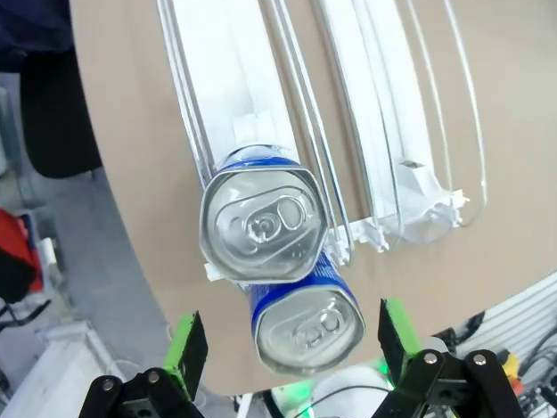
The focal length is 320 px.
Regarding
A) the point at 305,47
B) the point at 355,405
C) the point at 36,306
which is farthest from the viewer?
the point at 36,306

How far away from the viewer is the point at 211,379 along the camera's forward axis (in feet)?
1.008

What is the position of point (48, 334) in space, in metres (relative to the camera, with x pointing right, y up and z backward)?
(-1.178, -0.621, -1.257)

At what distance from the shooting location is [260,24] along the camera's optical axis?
22.6 cm

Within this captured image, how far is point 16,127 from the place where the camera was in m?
1.037

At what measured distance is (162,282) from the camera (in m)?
0.274

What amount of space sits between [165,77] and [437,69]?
235 mm

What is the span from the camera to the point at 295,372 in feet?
0.462

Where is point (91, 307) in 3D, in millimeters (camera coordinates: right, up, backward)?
(-861, -438, -1257)

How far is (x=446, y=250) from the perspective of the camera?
29.5cm

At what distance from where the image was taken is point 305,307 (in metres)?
0.133

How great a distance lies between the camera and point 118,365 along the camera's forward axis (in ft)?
4.371

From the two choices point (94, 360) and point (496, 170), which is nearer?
point (496, 170)

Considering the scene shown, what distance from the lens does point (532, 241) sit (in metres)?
0.307

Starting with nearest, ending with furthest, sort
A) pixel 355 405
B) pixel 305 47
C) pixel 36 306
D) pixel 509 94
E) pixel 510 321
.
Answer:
pixel 305 47
pixel 509 94
pixel 355 405
pixel 510 321
pixel 36 306

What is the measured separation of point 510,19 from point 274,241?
0.355 metres

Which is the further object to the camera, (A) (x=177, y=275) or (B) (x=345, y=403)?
(B) (x=345, y=403)

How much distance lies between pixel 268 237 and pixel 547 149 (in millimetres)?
365

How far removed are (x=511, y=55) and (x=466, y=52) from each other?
0.067 m

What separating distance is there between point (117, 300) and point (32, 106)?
0.912 m

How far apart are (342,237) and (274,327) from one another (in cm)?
15.4

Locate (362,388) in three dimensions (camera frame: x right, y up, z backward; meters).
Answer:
(0.130, -0.278, -0.436)

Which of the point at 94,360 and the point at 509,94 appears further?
the point at 94,360
